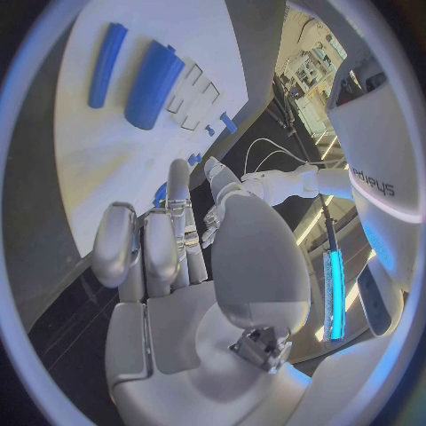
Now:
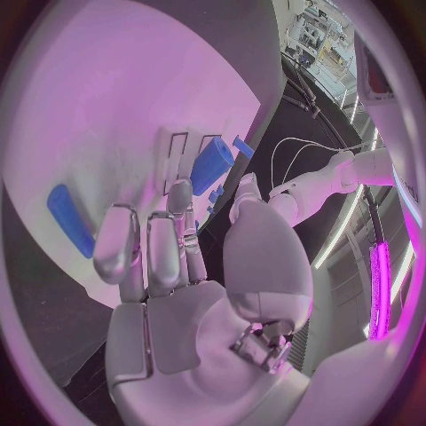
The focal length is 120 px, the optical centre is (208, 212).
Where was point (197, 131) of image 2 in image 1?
[207, 77]
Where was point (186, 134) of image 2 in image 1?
[201, 72]
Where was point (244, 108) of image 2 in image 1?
[236, 93]
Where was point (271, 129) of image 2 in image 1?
[249, 132]
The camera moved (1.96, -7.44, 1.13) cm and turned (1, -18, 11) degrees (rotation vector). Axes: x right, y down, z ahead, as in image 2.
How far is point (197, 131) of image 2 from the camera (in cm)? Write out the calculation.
In image 1: (207, 77)
Lens distortion: too large to triangulate
Depth by eye ~ 10.4 cm
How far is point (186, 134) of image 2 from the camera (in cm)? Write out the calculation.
In image 1: (201, 72)
Lens distortion: too large to triangulate
Depth by eye ~ 9.7 cm
